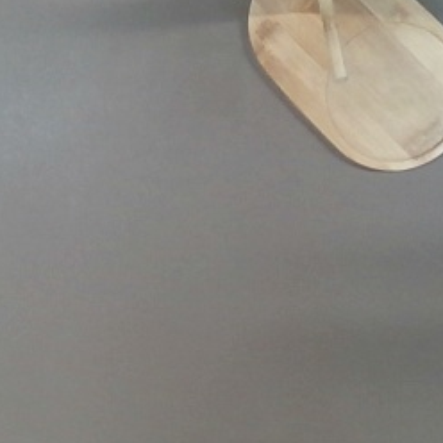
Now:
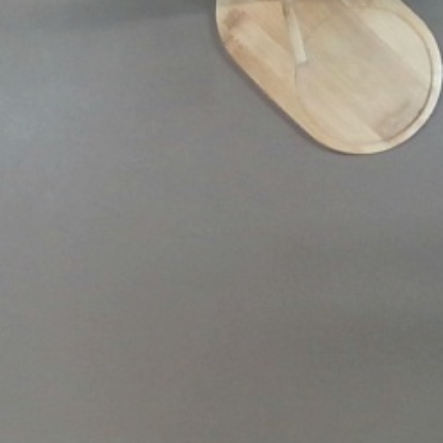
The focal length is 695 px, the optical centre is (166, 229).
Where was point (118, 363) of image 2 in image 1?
[134, 371]
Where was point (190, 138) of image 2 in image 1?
[216, 147]
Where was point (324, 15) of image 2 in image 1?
[357, 29]
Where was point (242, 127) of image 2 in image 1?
[269, 139]
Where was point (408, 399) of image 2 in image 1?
[424, 419]
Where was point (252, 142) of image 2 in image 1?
[279, 153]
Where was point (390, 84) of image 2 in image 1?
[420, 102]
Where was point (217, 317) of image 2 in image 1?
[235, 328]
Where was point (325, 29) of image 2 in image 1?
[358, 43]
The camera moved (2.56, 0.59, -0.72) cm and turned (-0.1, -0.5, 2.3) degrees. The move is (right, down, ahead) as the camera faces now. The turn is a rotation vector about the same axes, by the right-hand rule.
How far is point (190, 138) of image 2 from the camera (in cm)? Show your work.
In image 1: (216, 147)
Lens distortion: small
With the camera's turn undone = (216, 147) rotated by (0.1, 0.5, -2.3) degrees = (219, 144)
Shift in x = 219 − 190 = 29 px
Pixels from centre = 219 − 166 = 53 px
Depth = (focal length × move right − pixels from centre × move ahead) ÷ shift = (695 × 2.56 − 53 × (-0.72)) ÷ 29 = (1779.2 − (-38.16)) ÷ 29 = 1817.36 ÷ 29 = 62.7 cm
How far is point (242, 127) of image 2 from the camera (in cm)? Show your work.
In image 1: (269, 139)
Lens distortion: small
With the camera's turn undone = (269, 139) rotated by (0.1, 0.5, -2.3) degrees = (272, 133)
Shift in x = 272 − 242 = 30 px
Pixels from centre = 272 − 166 = 106 px
Depth = (focal length × move right − pixels from centre × move ahead) ÷ shift = (695 × 2.56 − 106 × (-0.72)) ÷ 30 = (1779.2 − (-76.32)) ÷ 30 = 1855.52 ÷ 30 = 61.9 cm
